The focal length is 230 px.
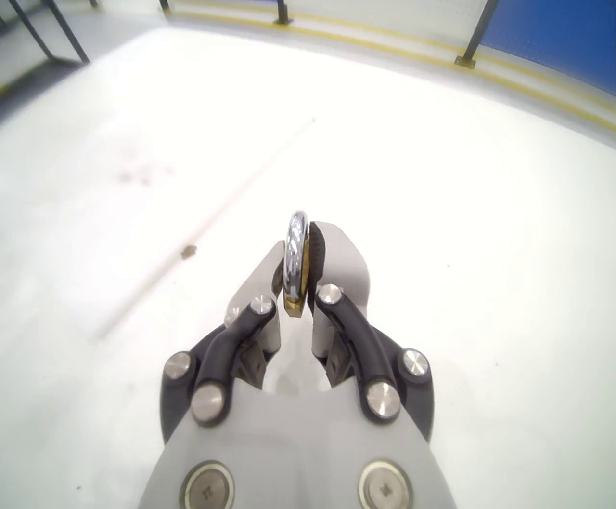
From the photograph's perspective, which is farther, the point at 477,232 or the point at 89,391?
the point at 477,232

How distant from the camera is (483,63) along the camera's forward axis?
4.652 feet

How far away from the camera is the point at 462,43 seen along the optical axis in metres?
1.425

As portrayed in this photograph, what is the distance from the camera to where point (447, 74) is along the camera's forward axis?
1381mm

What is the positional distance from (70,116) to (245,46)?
28.3 centimetres

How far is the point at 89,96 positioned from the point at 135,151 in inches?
7.19

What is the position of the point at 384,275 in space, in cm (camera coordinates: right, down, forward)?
(6.4, 2.3, 18.0)

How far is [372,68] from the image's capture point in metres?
0.316

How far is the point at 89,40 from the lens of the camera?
1969 mm

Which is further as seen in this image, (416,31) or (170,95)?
(416,31)

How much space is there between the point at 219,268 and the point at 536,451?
9.69 inches

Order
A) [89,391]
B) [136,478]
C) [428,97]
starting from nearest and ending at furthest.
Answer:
[136,478] → [89,391] → [428,97]

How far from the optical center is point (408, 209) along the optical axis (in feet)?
0.680

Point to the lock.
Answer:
(295, 240)

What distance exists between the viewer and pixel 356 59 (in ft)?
4.931

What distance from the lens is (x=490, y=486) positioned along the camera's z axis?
0.118m

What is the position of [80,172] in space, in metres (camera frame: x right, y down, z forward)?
(-0.240, -0.080, 0.238)

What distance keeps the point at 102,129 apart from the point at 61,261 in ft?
0.596
